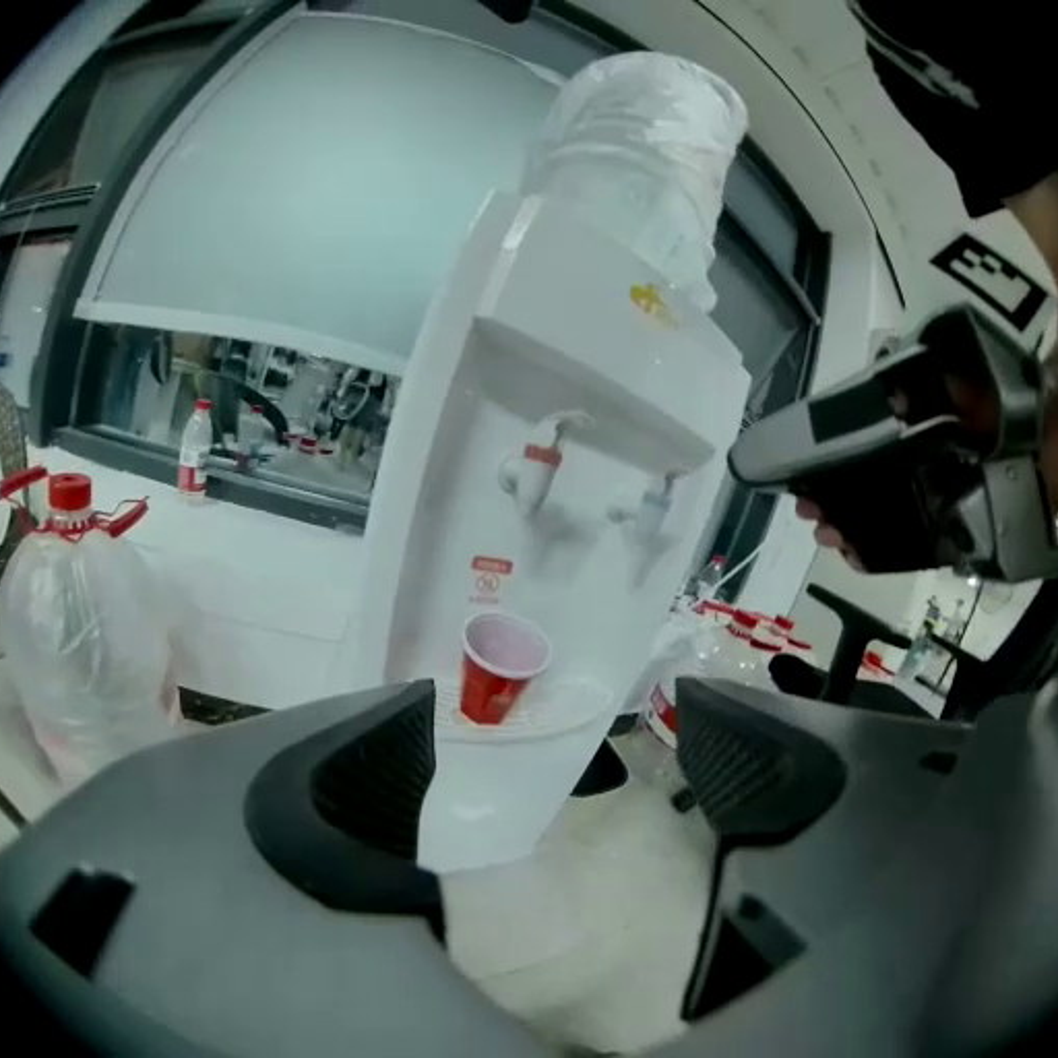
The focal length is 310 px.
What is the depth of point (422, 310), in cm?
64.3
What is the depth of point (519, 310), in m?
0.170
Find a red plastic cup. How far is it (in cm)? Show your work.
Location: (507, 647)
Opposite edges: (504, 716), (508, 615)
Span in pixels = sqrt((508 - 504)^2 + (716 - 615)^2) = 101 px
Physical span: about 8.5 cm
Depth = focal length * physical span / span in pixels = 310 * 8.5 / 101 = 26.1 cm
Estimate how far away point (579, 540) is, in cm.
28.2
